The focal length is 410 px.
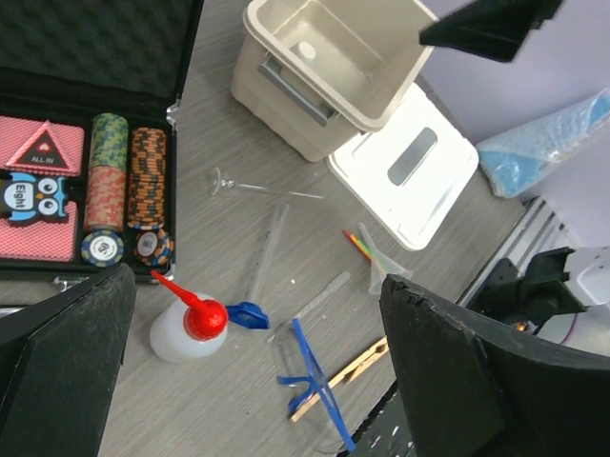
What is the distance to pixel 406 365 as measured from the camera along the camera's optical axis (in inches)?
4.94

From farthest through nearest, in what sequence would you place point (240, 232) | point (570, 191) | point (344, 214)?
1. point (570, 191)
2. point (344, 214)
3. point (240, 232)

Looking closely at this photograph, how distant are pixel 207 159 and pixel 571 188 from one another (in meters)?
0.706

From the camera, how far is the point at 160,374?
424 mm

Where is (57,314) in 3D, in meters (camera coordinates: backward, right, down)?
(-0.091, -0.058, 0.020)

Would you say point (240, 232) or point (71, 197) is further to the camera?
point (240, 232)

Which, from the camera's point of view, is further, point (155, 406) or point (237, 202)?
point (237, 202)

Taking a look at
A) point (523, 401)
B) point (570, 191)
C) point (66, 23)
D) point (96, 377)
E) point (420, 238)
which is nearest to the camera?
point (523, 401)

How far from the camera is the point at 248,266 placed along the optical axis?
1.694 ft

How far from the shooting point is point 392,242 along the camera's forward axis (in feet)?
2.118

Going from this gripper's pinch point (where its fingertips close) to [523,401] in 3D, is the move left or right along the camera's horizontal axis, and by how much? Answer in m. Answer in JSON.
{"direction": "right", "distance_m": 0.054}

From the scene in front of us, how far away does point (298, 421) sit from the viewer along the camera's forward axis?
1.576 feet

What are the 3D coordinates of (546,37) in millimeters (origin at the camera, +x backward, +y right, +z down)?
(-720, 399, -318)

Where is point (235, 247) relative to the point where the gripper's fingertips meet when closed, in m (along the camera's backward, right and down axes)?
(-0.369, -0.071, 0.005)

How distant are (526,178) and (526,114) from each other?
0.412 feet

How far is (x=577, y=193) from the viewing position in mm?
837

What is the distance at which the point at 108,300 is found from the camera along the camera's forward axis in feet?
0.382

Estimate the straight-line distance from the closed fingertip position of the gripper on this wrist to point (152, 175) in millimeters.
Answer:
346

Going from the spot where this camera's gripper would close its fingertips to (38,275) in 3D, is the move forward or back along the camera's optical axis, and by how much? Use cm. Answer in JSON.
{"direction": "forward", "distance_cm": 22.1}

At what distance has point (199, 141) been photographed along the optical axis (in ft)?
1.785

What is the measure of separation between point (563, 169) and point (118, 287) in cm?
89.8

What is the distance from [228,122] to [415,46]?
1.058 feet

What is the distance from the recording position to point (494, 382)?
0.265 feet

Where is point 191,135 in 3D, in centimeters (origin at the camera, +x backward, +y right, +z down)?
(-54.0, -15.3, -12.5)

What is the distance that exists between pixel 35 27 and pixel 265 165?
0.311 meters

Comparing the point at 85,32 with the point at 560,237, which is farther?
the point at 560,237
